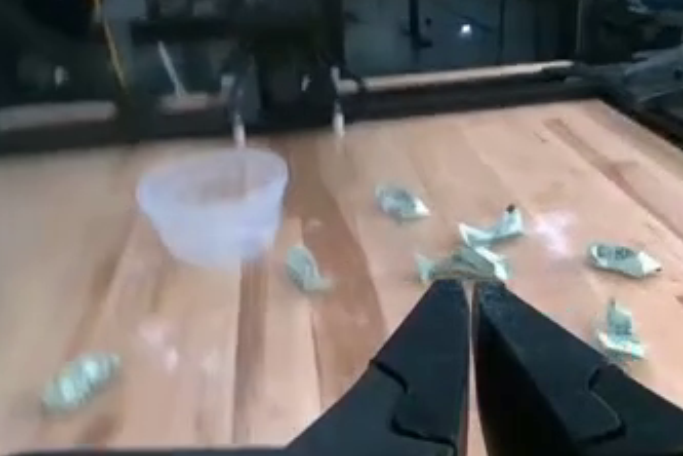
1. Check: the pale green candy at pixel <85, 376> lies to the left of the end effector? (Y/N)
Y
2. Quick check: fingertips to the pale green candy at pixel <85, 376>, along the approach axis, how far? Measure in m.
0.206
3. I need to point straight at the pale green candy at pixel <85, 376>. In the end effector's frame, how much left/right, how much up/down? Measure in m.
left by 0.189 / down by 0.165
